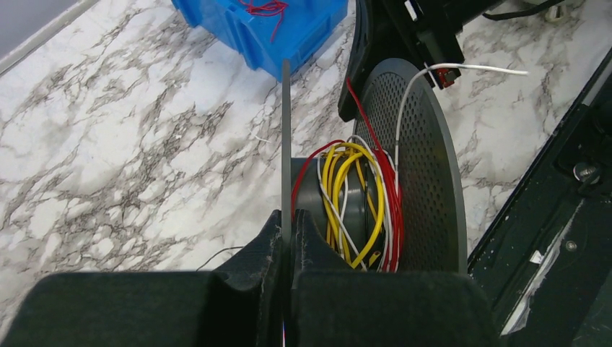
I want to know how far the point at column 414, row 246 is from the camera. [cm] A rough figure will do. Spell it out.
Fifteen centimetres
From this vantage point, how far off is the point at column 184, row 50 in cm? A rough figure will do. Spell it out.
Forty-nine centimetres
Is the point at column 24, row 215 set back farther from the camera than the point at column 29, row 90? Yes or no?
No
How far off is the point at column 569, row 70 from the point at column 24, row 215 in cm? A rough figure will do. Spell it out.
Seventy-nine centimetres
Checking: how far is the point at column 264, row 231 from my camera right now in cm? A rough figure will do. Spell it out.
Eleven centimetres
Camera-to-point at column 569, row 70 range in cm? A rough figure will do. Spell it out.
Forty-five centimetres
